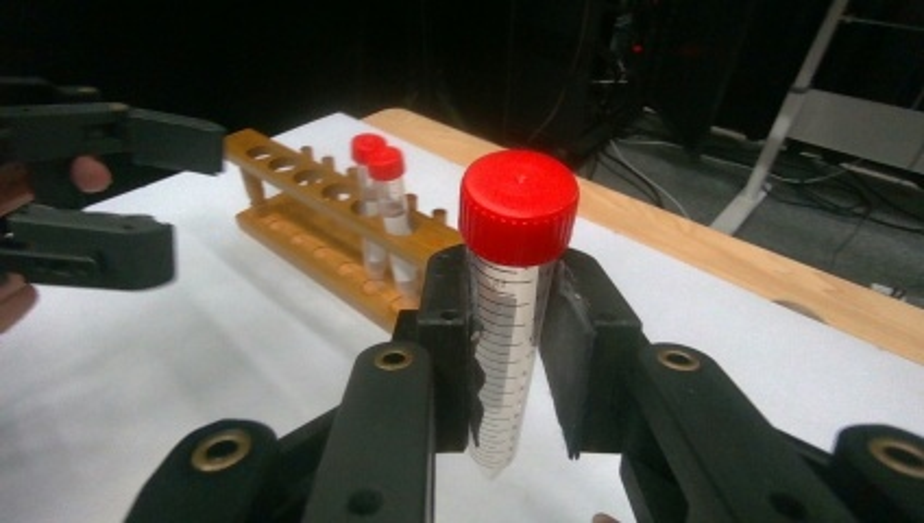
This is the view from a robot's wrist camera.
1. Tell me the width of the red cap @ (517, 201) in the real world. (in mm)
Roughly 17 mm
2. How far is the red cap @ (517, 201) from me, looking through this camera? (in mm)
Roughly 68 mm
